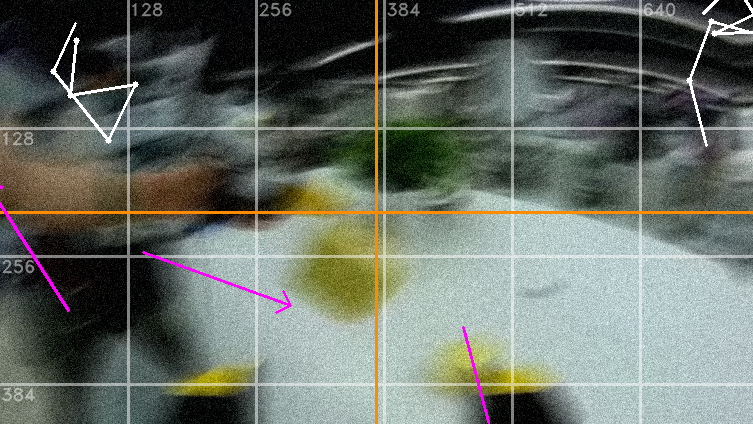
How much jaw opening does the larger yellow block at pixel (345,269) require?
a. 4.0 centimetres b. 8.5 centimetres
b
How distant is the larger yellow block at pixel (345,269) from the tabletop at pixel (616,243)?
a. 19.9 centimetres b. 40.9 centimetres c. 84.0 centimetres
c
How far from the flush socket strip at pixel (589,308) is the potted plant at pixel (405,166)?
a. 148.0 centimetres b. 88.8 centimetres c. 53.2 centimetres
c
